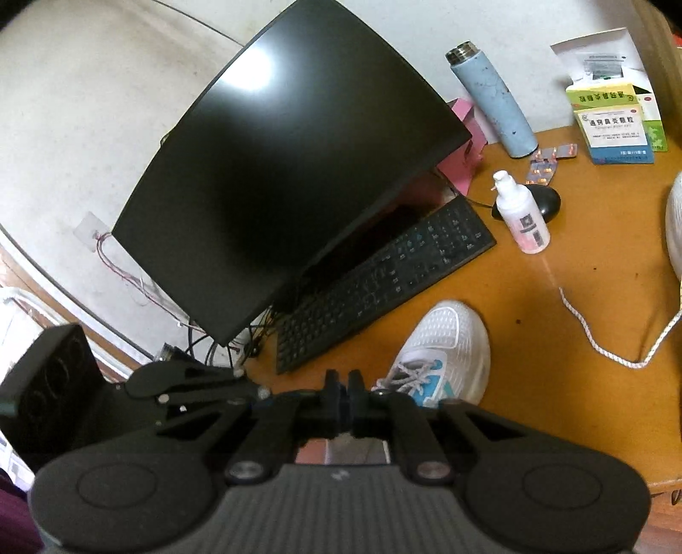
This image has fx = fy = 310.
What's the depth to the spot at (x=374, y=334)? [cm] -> 47.2 centimetres
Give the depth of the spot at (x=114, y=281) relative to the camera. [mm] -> 640 millimetres
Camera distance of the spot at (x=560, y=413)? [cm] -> 21.5 centimetres
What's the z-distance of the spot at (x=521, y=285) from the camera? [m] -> 0.325 metres
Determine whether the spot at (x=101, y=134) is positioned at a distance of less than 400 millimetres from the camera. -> nope
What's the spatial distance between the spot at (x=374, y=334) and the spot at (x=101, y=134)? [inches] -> 33.3 inches
